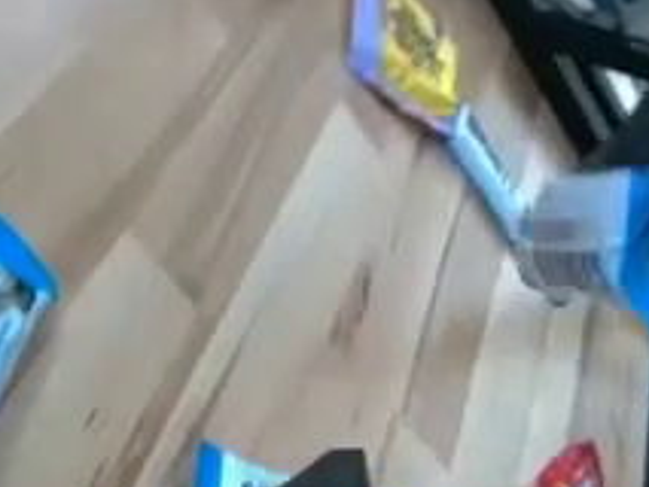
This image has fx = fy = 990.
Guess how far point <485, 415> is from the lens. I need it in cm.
I'd say 45.1cm.
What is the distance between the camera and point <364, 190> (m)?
0.423m from the camera.
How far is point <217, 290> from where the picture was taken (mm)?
Roughly 332mm from the viewpoint.
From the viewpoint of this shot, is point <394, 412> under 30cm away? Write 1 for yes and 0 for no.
0
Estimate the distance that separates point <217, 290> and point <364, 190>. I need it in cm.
About 11.1cm.
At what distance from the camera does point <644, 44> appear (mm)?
Its depth is about 595mm.
